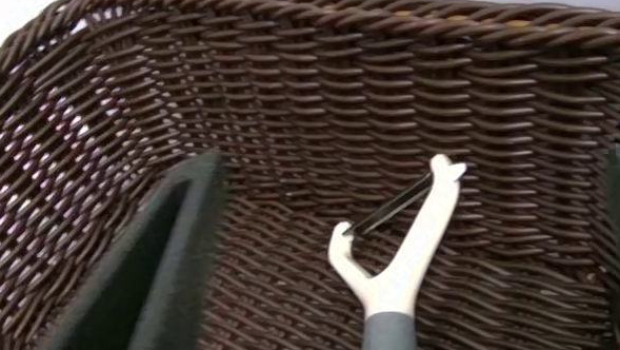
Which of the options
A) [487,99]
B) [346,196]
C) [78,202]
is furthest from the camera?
[78,202]

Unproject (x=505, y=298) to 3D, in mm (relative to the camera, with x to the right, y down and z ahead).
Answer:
(75, 47, 254)

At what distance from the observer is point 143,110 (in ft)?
1.129

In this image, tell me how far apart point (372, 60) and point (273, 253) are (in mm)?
102

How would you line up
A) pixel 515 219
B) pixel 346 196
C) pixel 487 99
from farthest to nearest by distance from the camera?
pixel 346 196
pixel 515 219
pixel 487 99

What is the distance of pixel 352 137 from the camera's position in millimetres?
284

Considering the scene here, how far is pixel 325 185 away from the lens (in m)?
0.308

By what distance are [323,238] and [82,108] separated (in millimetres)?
130

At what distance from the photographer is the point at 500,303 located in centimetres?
25.4

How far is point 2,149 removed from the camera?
11.94 inches

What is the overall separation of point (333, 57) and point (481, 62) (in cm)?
6.1

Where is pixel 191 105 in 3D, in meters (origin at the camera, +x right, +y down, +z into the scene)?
(-0.056, -0.033, 0.335)

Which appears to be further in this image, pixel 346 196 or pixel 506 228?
pixel 346 196

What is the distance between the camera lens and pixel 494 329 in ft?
0.811

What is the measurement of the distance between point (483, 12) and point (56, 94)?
0.199 meters

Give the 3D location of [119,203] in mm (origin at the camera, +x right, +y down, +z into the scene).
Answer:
(-93, 15, 342)

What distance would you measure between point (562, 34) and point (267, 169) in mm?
161

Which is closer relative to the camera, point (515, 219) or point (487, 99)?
point (487, 99)

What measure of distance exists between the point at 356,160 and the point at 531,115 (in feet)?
0.269

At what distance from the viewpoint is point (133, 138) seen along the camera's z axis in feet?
1.141

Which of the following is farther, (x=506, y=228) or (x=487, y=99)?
(x=506, y=228)

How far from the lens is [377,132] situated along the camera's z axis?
27.6 cm

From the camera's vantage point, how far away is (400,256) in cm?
24.1
